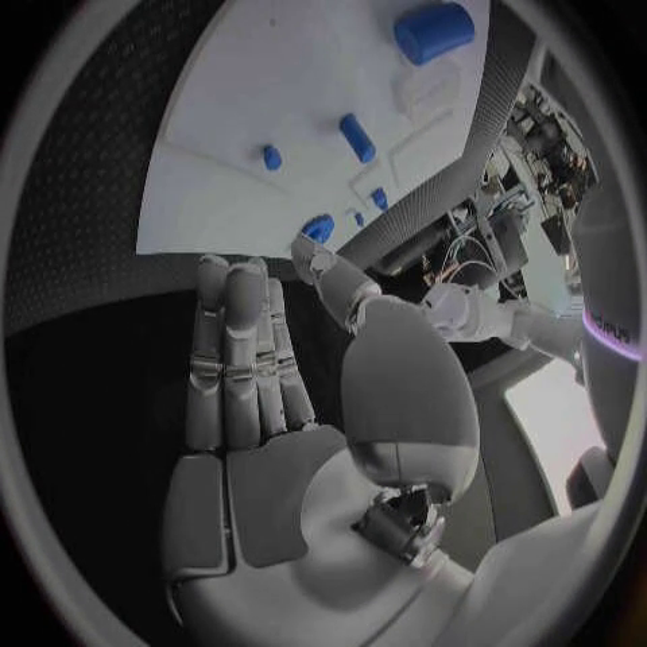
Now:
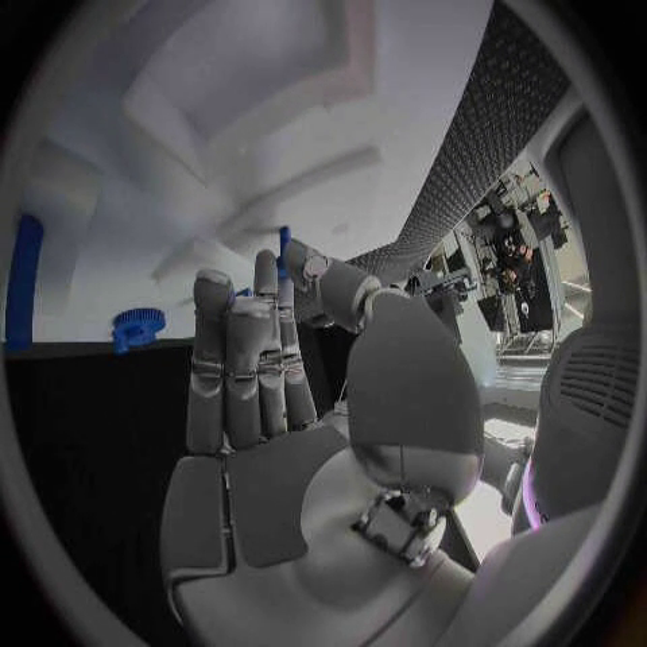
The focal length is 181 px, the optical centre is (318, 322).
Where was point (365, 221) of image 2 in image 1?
[446, 146]
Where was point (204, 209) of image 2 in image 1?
[392, 141]
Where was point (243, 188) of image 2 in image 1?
[408, 132]
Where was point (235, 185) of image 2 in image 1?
[406, 131]
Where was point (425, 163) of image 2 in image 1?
[471, 110]
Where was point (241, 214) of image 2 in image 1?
[403, 145]
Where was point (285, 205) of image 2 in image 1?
[420, 139]
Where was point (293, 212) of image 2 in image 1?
[421, 143]
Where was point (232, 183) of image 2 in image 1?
[405, 130]
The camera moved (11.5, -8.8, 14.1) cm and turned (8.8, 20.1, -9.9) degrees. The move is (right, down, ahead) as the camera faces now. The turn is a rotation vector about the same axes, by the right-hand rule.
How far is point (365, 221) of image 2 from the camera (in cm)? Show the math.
Same point in image 1: (446, 146)
Lens distortion: too large to triangulate
Depth ≈ 16.0 cm
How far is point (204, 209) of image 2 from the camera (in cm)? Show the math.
Same point in image 1: (392, 141)
Lens distortion: too large to triangulate
Depth ≈ 8.3 cm
